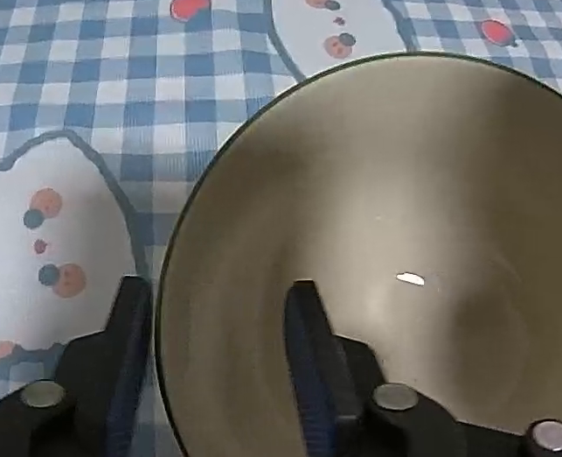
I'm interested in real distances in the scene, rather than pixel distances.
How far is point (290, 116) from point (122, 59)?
0.167m

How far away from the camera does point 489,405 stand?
0.484 feet

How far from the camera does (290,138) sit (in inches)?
4.93

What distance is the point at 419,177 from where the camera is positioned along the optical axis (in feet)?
0.474

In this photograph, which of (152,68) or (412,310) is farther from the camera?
(152,68)

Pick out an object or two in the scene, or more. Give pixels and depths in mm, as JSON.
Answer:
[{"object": "grey bowl", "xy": [418, 270], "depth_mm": 156}]

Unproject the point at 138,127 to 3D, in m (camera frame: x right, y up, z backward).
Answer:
(-0.066, 0.046, -0.240)

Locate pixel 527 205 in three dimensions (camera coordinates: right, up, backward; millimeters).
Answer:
(70, 5, -142)

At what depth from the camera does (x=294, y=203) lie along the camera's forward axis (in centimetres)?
13.3

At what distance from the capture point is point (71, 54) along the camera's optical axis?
0.252 m

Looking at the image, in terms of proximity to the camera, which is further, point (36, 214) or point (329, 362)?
point (36, 214)

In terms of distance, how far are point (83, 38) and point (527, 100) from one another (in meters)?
0.225

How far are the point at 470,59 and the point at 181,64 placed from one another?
0.561 ft

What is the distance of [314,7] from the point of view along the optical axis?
28.4 centimetres

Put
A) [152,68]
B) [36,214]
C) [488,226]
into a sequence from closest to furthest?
1. [488,226]
2. [36,214]
3. [152,68]

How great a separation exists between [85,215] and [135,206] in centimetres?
2.3

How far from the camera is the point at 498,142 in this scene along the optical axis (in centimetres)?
13.7

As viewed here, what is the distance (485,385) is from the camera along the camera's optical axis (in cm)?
15.0
